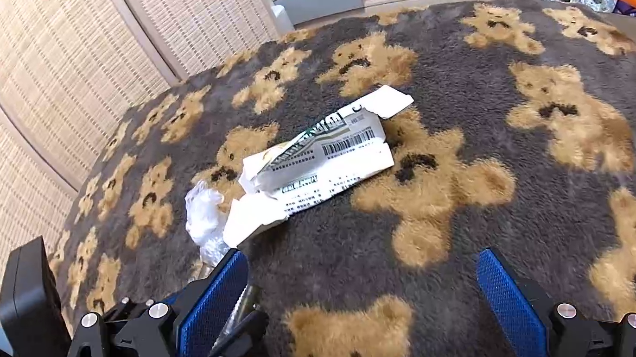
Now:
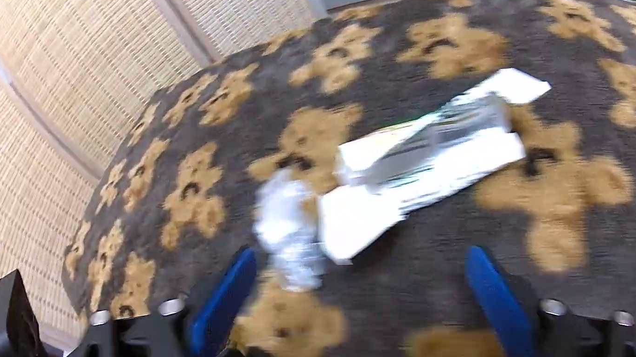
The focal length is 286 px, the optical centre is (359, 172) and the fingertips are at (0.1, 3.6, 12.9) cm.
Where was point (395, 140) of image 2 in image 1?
[280, 154]
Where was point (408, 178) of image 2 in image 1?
[296, 185]
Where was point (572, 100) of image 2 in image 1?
[468, 107]
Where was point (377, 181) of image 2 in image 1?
[273, 188]
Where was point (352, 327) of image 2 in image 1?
[248, 304]
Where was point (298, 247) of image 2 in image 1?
[216, 240]
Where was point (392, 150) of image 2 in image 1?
[278, 162]
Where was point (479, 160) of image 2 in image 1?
[355, 168]
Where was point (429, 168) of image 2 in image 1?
[313, 176]
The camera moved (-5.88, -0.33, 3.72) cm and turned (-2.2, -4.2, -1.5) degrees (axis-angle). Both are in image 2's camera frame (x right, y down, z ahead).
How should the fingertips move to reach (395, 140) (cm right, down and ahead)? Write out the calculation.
In image 1: (280, 154)
Lens distortion: small
Without the rotation = (280, 154) rotated by (2.2, 4.2, 1.5) degrees = (303, 142)
Shift in x = 303 - 395 = -92 px
Pixels from centre = 303 - 359 = -56 px
Depth = (focal length × move right - pixels from centre × move ahead) / shift = (286 × (-5.88) - (-56) × 3.72) / (-92) = (-1681.68 - (-208.32)) / (-92) = -1473.36 / (-92) = 16.0 cm
Right of the camera = (x - centre x) × depth / focal length = (395 - 359) × 16.0 / 286 = 2.0 cm
Down from the camera = (y - centre y) × depth / focal length = (140 - 172) × 16.0 / 286 = -1.8 cm
From the fingertips = (right, down, depth) - fingertips = (2.0, -1.8, 16.0) - (0.1, 3.6, 12.9) = (1.9, -5.4, 3.1) cm
Between the fingers? no
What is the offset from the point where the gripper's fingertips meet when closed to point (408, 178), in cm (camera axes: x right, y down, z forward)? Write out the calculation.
In image 1: (296, 185)
Lens distortion: small
Without the rotation = (296, 185) rotated by (2.2, 4.2, 1.5) degrees = (318, 173)
Shift in x = 318 - 408 = -90 px
Pixels from centre = 318 - 359 = -41 px
Depth = (focal length × move right - pixels from centre × move ahead) / shift = (286 × (-5.88) - (-41) × 3.72) / (-90) = (-1681.68 - (-152.52)) / (-90) = -1529.16 / (-90) = 17.0 cm
Right of the camera = (x - centre x) × depth / focal length = (408 - 359) × 17.0 / 286 = 2.9 cm
Down from the camera = (y - centre y) × depth / focal length = (178 - 172) × 17.0 / 286 = 0.4 cm
From the fingertips = (right, down, depth) - fingertips = (2.9, 0.4, 17.0) - (0.1, 3.6, 12.9) = (2.8, -3.2, 4.1) cm
Between the fingers? no
